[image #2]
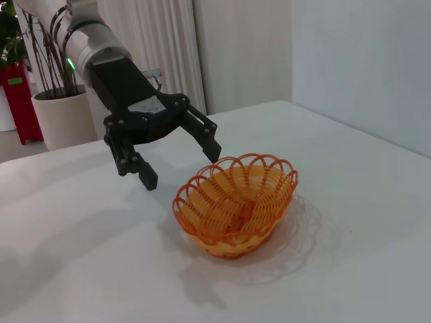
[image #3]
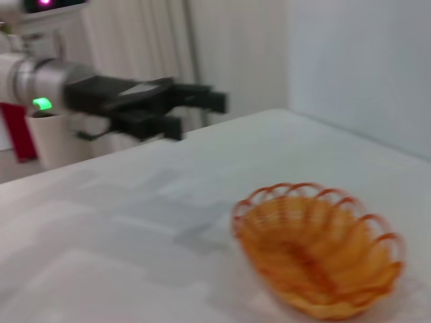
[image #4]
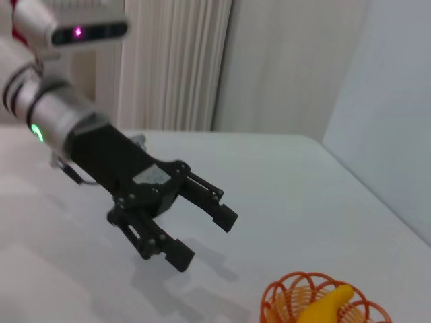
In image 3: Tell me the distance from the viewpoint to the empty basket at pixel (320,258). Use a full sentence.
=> The depth of the empty basket at pixel (320,258) is 0.37 m.
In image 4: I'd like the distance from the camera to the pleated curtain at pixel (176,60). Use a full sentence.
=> The distance between the lens and the pleated curtain at pixel (176,60) is 1.89 m.
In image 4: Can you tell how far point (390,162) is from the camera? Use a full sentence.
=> The range from the camera to point (390,162) is 0.60 m.
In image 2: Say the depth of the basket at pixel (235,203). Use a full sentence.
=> The camera is separated from the basket at pixel (235,203) by 0.45 m.
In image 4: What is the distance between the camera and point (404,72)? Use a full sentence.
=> From the lens, point (404,72) is about 0.57 m away.
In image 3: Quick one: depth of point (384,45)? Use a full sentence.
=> The camera's distance to point (384,45) comes out to 0.55 m.
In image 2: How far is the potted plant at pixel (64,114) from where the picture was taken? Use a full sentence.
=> From where the picture was taken, the potted plant at pixel (64,114) is about 1.87 m away.
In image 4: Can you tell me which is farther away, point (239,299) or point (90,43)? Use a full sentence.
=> Of point (239,299) and point (90,43), the more remote from the camera is point (239,299).
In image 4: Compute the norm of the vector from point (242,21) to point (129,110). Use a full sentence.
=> Between point (242,21) and point (129,110), the distance is 0.68 m.
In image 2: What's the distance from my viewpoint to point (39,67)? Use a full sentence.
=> Point (39,67) has a depth from the camera of 2.13 m.
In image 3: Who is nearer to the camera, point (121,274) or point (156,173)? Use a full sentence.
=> Of point (121,274) and point (156,173), the shallower in depth is point (121,274).
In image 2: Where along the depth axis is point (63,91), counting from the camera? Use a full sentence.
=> The depth of point (63,91) is 2.00 m.
